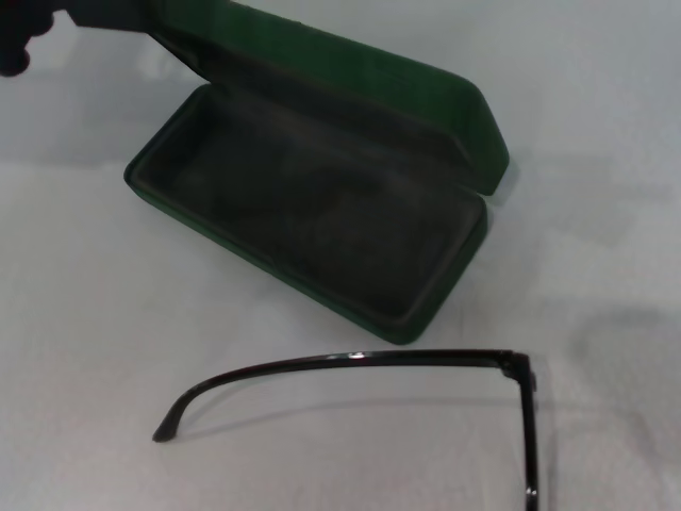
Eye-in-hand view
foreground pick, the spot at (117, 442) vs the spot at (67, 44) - the spot at (117, 442)
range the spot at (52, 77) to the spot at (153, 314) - 166 millimeters
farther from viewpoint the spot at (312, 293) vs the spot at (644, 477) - the spot at (312, 293)
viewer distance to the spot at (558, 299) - 234 millimeters
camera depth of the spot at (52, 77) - 349 millimeters
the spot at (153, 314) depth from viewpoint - 265 millimeters
